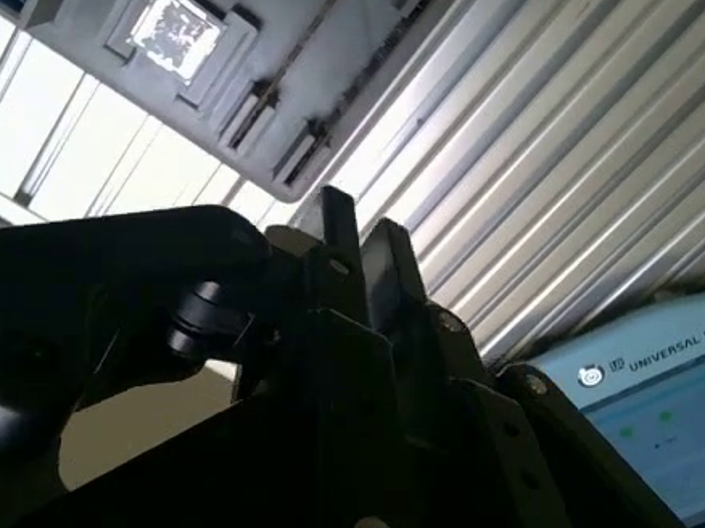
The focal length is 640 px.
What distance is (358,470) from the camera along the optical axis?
71 millimetres

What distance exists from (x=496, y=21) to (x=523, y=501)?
31.1 cm

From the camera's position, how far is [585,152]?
1.234 ft

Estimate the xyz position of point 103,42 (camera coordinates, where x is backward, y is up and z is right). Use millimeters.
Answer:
(-316, 112, -126)

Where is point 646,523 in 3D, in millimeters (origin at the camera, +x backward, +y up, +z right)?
(-90, -36, 41)

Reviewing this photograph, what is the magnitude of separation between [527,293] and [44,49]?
1.055ft

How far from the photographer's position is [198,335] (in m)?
0.110

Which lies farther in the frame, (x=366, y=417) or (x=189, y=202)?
(x=189, y=202)

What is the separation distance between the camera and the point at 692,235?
406mm

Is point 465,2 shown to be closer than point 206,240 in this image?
No

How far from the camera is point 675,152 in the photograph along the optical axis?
379 millimetres

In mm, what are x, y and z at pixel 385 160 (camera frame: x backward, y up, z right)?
(-372, 61, 19)

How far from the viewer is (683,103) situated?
366mm

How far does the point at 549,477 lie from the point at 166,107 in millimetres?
306

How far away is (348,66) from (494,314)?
0.191 metres

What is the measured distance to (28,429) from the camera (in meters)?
0.065

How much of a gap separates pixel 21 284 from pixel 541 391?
8.6cm

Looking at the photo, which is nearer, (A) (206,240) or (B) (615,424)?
(A) (206,240)

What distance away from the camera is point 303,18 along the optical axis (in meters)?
0.324

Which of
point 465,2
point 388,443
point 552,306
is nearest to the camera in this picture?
point 388,443

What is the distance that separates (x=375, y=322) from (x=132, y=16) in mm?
250

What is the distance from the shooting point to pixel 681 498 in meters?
0.472

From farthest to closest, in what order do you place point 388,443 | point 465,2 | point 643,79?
point 643,79, point 465,2, point 388,443
